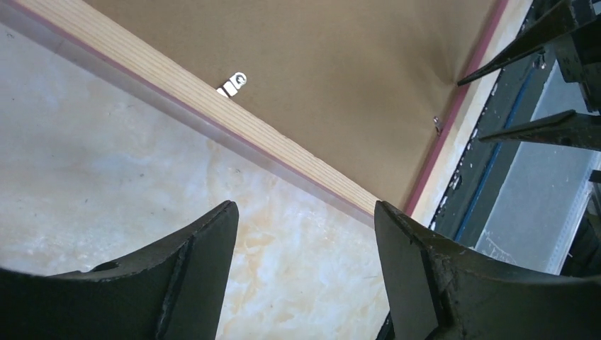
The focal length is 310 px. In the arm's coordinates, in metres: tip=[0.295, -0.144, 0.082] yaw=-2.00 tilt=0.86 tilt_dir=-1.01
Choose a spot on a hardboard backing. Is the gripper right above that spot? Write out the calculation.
Hardboard backing: at (351, 64)
Spot straight below the gripper: (248, 181)
Gap right in the picture ≈ 0.088 m
Gap up in the picture ≈ 0.084 m
Picture right, in the arm's axes = (cos(yaw), sin(yaw)) = (cos(-2.00), sin(-2.00)) = (-0.416, -0.909)
Picture up, in the arm's axes = (-sin(yaw), cos(yaw)) = (0.909, -0.416)
Move = gap right × picture right + gap up × picture up = 0.088 × (-0.416, -0.909) + 0.084 × (0.909, -0.416) = (0.040, -0.115) m
Target = tip + move = (0.295, -0.144) + (0.040, -0.115) = (0.335, -0.259) m
Length of the move = √(0.040² + (-0.115)²) = 0.122 m
Lined up (within 0.02 m)? 0.122 ≥ 0.02, so no
